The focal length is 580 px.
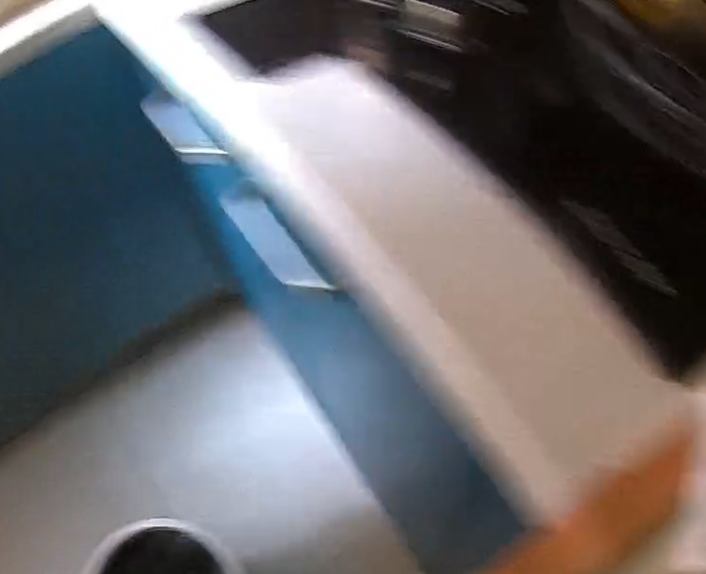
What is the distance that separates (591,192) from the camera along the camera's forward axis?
0.35 m

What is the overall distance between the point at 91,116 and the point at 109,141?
0.06 meters

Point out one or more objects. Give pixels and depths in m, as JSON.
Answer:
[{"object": "floor", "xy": [150, 436], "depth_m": 1.068}]

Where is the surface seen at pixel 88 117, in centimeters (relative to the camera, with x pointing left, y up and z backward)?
(36.5, 26.2, -73.7)

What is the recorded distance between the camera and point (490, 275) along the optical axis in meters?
0.32

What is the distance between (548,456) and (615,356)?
0.07 m

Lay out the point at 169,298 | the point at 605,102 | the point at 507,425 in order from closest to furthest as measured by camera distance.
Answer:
the point at 507,425, the point at 605,102, the point at 169,298

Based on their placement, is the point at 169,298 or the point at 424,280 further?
the point at 169,298

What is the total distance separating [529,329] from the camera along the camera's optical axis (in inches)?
11.62

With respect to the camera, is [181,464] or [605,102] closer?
[605,102]

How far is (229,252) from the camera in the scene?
3.205 ft

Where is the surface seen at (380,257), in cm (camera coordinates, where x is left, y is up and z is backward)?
(-1.6, 1.7, -33.2)

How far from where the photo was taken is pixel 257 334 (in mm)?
1190

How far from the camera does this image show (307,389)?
3.330 ft

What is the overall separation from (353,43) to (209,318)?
86.6 cm

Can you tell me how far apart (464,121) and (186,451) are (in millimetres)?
881

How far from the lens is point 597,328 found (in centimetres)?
29.4

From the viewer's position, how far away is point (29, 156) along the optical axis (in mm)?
713
